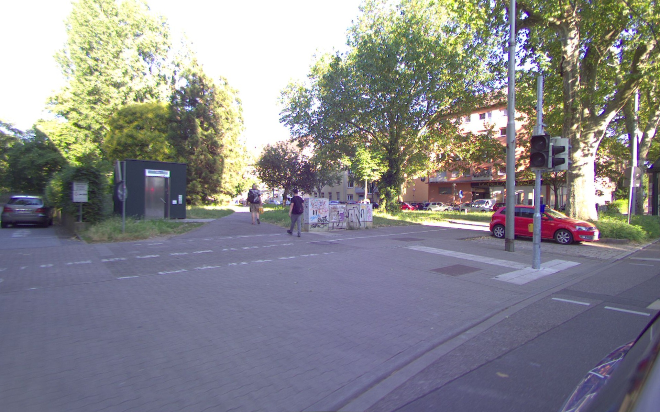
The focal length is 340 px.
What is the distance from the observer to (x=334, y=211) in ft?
51.9

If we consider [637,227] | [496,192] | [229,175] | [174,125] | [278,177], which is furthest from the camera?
[496,192]

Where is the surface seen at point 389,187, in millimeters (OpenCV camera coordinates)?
(7303, -1633, 38685)

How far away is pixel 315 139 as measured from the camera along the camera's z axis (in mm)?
40451

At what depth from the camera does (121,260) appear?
768 centimetres

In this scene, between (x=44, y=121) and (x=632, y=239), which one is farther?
(x=44, y=121)

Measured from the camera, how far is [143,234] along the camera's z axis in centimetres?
1152

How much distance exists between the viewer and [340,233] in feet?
45.6

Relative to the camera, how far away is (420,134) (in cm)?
3807

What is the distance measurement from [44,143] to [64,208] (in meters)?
60.6

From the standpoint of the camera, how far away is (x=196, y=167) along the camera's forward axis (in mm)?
34702

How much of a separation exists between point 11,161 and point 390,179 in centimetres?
6084

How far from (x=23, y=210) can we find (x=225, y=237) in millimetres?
12361

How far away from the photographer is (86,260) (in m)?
7.63

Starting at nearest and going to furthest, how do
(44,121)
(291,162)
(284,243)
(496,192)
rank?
(284,243)
(291,162)
(496,192)
(44,121)

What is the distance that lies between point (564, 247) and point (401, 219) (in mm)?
10113

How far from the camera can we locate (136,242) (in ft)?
34.0

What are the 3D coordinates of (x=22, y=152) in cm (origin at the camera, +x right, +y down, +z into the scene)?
(-5010, -794, 5637)

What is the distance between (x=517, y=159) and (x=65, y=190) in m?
16.1

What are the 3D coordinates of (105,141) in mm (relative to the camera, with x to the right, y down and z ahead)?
(-22254, -5892, 34455)

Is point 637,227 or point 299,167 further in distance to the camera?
point 299,167

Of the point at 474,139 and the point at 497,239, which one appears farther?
the point at 474,139

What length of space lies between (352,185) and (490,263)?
6605 centimetres
